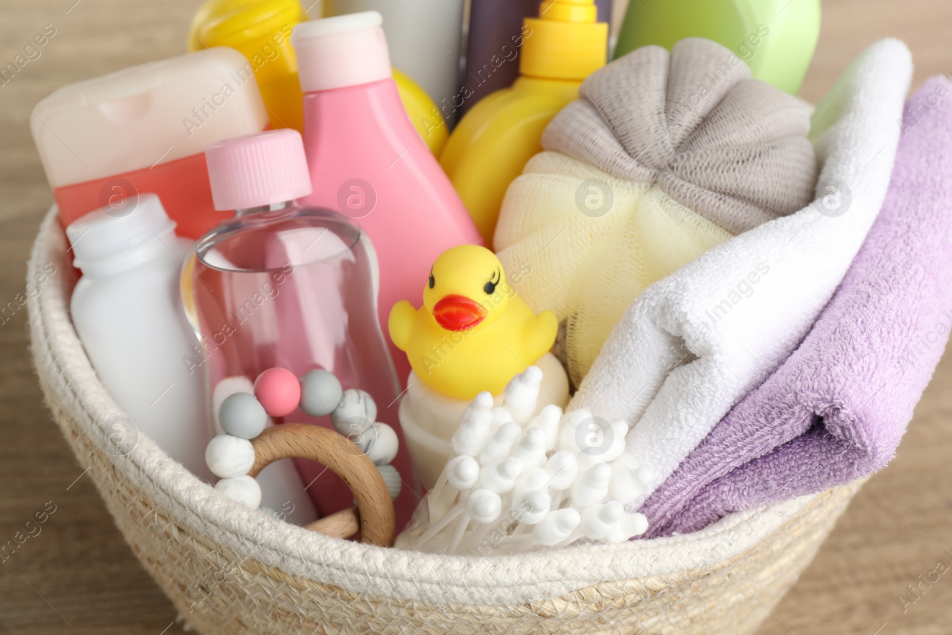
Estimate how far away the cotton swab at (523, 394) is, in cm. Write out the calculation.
Edges: (533, 365), (521, 424)
Real size: about 2.3 cm
Apparent size = sqrt((533 - 521)^2 + (424 - 365)^2) = 60 px
Focal length: about 750 px
Distance from the camera = focal length * real size / apparent size = 750 * 2.3 / 60 = 28.7 cm
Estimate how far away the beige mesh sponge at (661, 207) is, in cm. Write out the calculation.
Edges: (528, 305), (792, 95)
Real size: about 16.2 cm
Apparent size = sqrt((792 - 528)^2 + (305 - 95)^2) = 337 px
Distance from the camera = focal length * real size / apparent size = 750 * 16.2 / 337 = 36.1 cm
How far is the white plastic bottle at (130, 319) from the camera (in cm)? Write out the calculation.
Edges: (153, 193), (180, 464)
Real size: about 12.8 cm
Apparent size = sqrt((180 - 153)^2 + (464 - 193)^2) = 272 px
Distance from the camera = focal length * real size / apparent size = 750 * 12.8 / 272 = 35.3 cm
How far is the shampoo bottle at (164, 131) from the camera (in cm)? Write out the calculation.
Edges: (30, 124), (267, 124)
Real size: about 11.9 cm
Apparent size = 267 - 30 = 237 px
Distance from the camera = focal length * real size / apparent size = 750 * 11.9 / 237 = 37.7 cm
